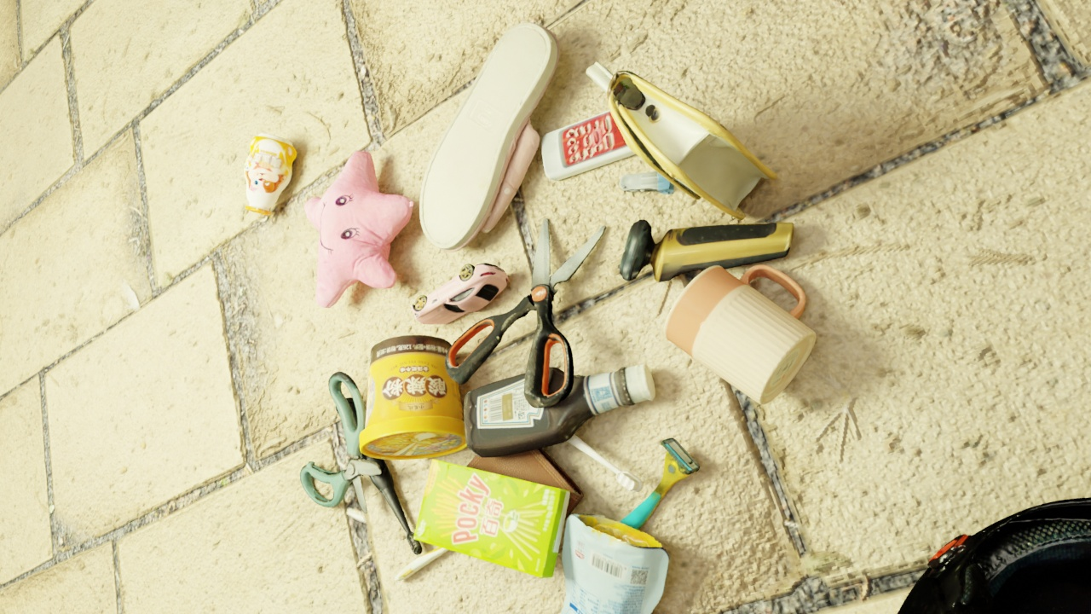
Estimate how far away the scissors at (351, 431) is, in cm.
94.7
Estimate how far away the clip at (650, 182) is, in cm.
80.4
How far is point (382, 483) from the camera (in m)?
0.913
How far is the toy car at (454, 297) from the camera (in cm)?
88.5
